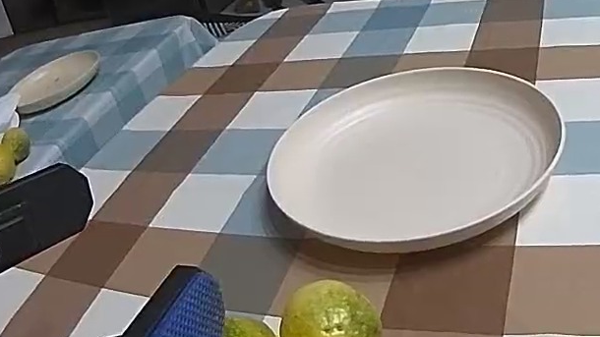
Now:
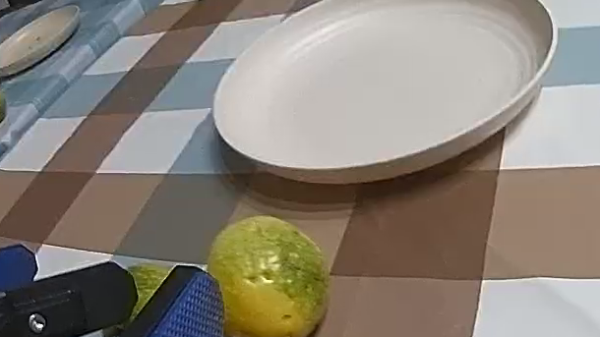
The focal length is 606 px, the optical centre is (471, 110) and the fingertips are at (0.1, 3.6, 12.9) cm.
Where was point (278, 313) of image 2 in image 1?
out of view
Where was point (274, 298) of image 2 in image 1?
out of view
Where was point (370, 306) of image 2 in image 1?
out of view
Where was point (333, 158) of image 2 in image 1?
[375, 231]
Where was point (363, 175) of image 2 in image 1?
[403, 247]
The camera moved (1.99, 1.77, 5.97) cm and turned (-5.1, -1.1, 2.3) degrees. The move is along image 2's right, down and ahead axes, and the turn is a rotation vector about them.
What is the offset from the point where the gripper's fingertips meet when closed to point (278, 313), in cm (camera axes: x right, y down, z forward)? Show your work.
Match in image 1: out of view, so can't triangulate
Depth by eye: about 19.1 cm
Right of the camera: about -6.6 cm
Down from the camera: about 7.0 cm
Offset = (right, down, depth) - fingertips = (-6.6, 7.0, 19.1) - (0.1, 3.6, 12.9) = (-6.7, 3.4, 6.2) cm
If I closed now, would that point be between the fingertips? no
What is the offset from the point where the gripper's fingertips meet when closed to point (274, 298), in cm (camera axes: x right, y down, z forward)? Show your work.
Match in image 1: out of view, so can't triangulate
Depth by eye: about 19.1 cm
Right of the camera: about -6.7 cm
Down from the camera: about 6.4 cm
Offset = (right, down, depth) - fingertips = (-6.7, 6.4, 19.1) - (0.1, 3.6, 12.9) = (-6.8, 2.8, 6.2) cm
If I closed now, would that point be between the fingertips? no
